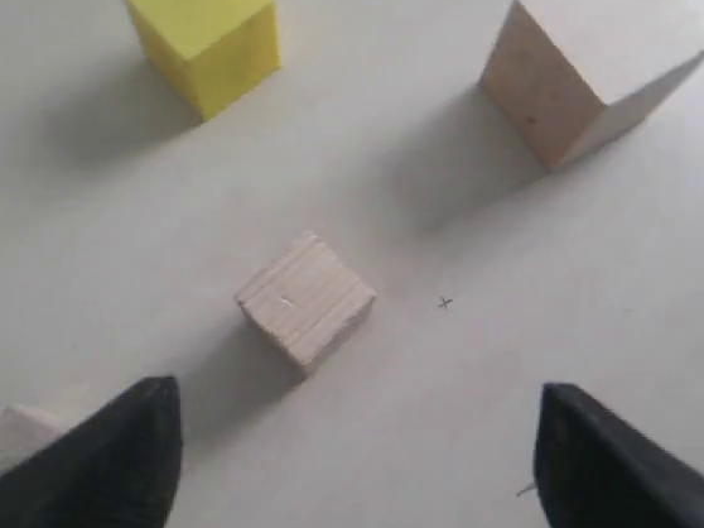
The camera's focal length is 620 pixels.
When the large cube located at (587, 57) is pulled away from the bright yellow cube located at (208, 36), which side of the large cube located at (587, 57) goes first, right or left?
Options: left | right
-> right
Which side of the bright yellow cube located at (208, 36) is the inner side, facing the large cube located at (587, 57), in the image, right or left?
Options: left | right
-> right
